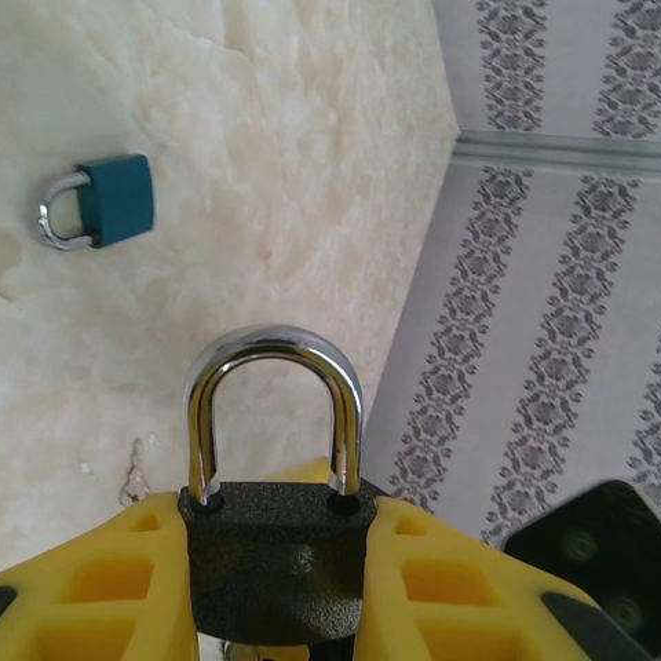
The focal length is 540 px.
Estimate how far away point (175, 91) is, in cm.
27.7
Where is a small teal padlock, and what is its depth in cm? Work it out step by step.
Location: (113, 186)
Edge pixels: (86, 163), (103, 246)
Size in pixels = sqrt((103 - 86)^2 + (246 - 163)^2) = 85 px
Physical size: about 3.6 cm
Depth = focal length * physical size / size in pixels = 540 * 3.6 / 85 = 22.9 cm
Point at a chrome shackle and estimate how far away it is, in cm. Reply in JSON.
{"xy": [285, 343], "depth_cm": 7.7}
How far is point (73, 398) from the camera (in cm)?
26.8
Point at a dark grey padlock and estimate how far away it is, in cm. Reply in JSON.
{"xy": [276, 550], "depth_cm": 8.0}
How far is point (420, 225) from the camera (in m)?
0.716
